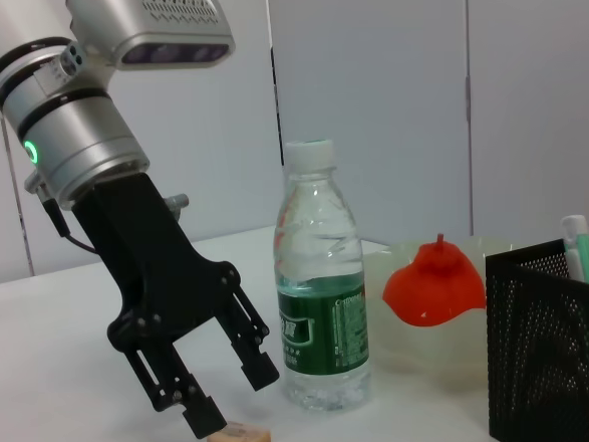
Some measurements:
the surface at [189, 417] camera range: 334 mm
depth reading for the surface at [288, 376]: 418 mm
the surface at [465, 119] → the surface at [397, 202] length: 160 mm
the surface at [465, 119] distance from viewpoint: 675 mm
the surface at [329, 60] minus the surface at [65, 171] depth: 548 mm
